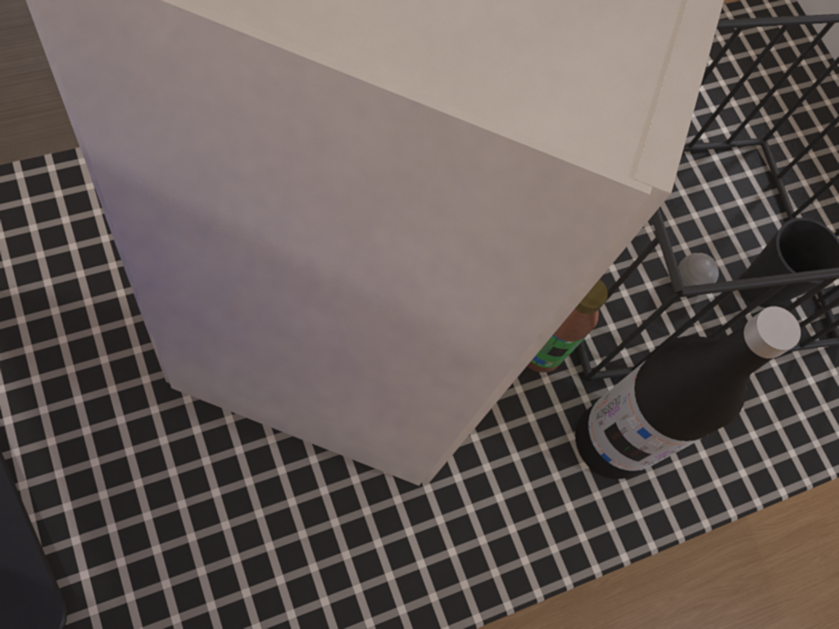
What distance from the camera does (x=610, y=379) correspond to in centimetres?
86.4

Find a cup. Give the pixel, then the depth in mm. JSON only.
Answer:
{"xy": [799, 253], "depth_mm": 902}

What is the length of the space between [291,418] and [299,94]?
454mm

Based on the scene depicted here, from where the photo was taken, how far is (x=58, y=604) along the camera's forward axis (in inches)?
27.66

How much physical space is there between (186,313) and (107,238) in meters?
0.289

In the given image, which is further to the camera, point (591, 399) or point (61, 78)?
point (591, 399)

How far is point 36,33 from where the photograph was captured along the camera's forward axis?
1.020m

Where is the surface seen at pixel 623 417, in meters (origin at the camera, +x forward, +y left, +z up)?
(0.723, -0.169, -0.085)

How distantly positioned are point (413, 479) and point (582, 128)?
519 mm

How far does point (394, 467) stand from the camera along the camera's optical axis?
767 mm

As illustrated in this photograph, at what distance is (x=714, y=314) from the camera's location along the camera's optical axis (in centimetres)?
91.0

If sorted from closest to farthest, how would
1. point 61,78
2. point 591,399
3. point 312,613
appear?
1. point 61,78
2. point 312,613
3. point 591,399

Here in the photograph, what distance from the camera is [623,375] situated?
861 mm

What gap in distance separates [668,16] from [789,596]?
1.442 metres

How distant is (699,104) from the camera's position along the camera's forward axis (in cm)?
101.3

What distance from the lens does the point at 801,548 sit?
1563 millimetres

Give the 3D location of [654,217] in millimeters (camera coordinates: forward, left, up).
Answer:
(683, -184, 76)

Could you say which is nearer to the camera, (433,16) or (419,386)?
(433,16)
